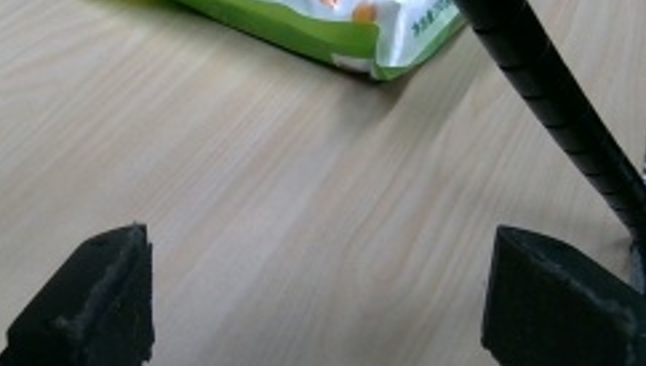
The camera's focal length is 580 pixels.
Find out if the point at (471, 249) is farther than 10 inches from the camera
Options: Yes | No
No
Tell me how far into the scene the point at (447, 335) sits, measured from the camera.
Options: 3.4 inches | 6.8 inches | 1.7 inches | 0.9 inches
6.8 inches
Camera distance of the point at (548, 292)?
Options: 6.1 inches | 3.4 inches | 1.9 inches | 1.1 inches
3.4 inches
Tell me if the point at (396, 271) is nearer to the camera than 10 inches.
Options: Yes | No
Yes
